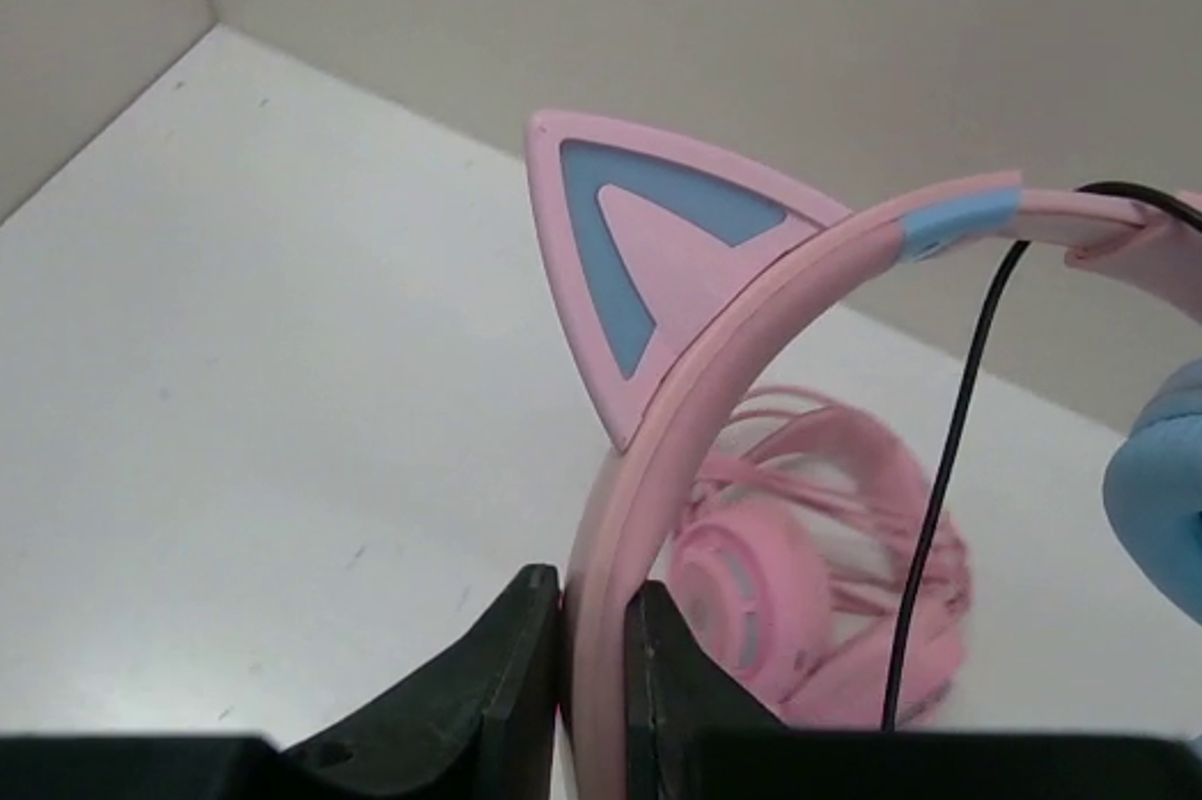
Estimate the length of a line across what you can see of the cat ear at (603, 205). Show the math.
Real span ≈ 3.9 cm
Edge pixels: (529, 134), (716, 313)
Span in the image = √((716 - 529)² + (313 - 134)²) = 259 px
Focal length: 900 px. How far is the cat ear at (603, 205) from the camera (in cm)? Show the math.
Depth = focal length × real span / span in the image = 900 × 3.9 / 259 = 13.6 cm
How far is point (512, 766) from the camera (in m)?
0.092
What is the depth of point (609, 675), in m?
0.130
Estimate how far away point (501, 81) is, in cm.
60.3
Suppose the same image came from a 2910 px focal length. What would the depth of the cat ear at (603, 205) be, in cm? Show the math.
Depth = focal length × real span / span in the image = 2910 × 3.9 / 259 = 43.8 cm
